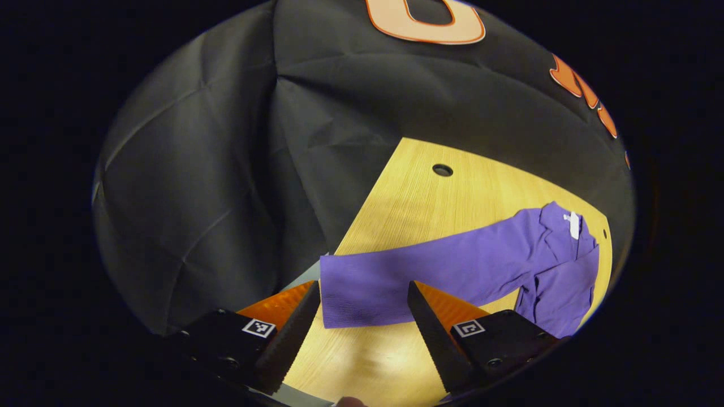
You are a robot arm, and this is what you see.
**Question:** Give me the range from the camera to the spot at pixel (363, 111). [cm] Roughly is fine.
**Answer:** 50 cm

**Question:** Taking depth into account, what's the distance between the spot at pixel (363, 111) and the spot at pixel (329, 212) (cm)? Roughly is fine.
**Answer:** 50 cm

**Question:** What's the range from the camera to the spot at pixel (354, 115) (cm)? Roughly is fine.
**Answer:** 52 cm

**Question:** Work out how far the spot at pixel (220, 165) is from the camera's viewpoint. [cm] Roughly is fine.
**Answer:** 46 cm

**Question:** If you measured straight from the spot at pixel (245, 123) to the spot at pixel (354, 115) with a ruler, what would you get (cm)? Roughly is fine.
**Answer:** 39 cm

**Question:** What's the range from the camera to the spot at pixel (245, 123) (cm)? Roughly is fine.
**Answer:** 48 cm

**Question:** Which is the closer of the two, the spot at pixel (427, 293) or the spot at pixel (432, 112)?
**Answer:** The spot at pixel (427, 293)

